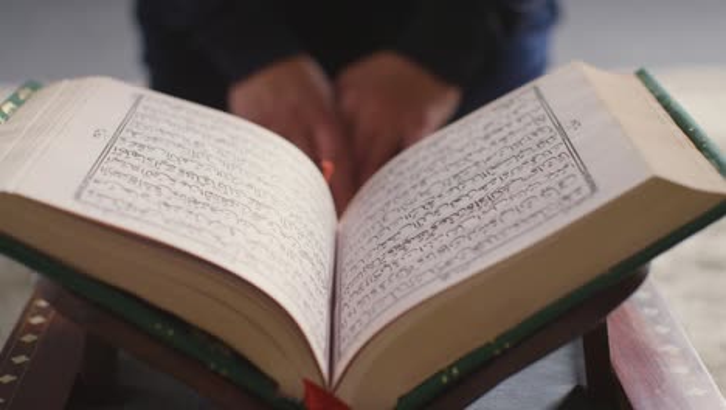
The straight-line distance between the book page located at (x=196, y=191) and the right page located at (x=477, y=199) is 13.4 cm.
